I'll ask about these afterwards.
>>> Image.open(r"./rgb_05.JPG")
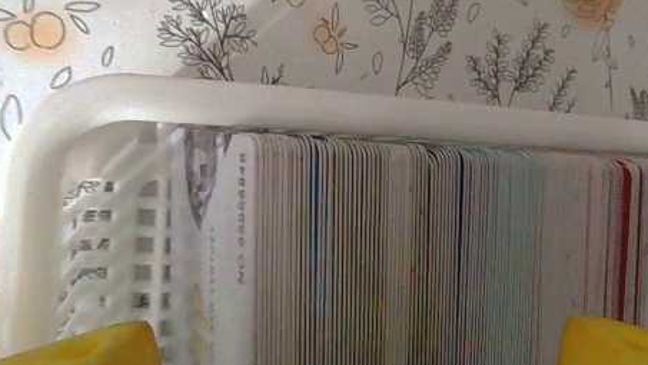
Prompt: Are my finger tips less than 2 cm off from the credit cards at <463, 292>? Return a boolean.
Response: False

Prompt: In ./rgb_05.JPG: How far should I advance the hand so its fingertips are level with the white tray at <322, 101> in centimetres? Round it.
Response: Around 4 cm

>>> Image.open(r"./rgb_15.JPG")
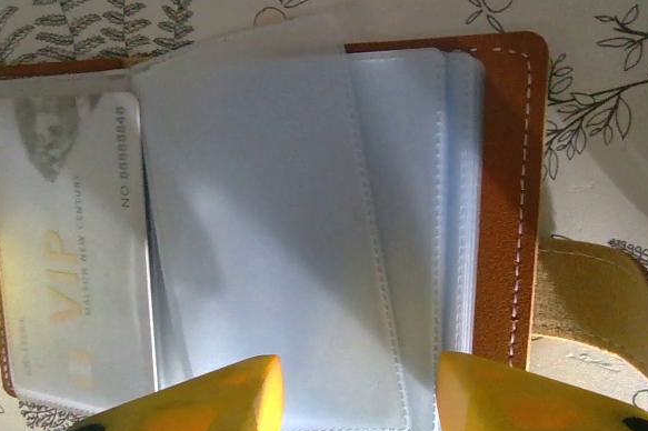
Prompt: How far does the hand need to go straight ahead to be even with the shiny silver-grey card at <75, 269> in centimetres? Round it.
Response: Around 3 cm

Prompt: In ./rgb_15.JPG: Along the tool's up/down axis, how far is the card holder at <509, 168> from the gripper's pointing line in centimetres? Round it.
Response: 4 cm up

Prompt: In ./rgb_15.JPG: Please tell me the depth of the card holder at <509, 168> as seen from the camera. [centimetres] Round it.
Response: Around 9 cm

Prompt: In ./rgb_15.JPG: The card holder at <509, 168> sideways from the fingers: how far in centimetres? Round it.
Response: 3 cm right

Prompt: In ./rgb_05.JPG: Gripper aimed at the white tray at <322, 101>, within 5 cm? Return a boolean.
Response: True

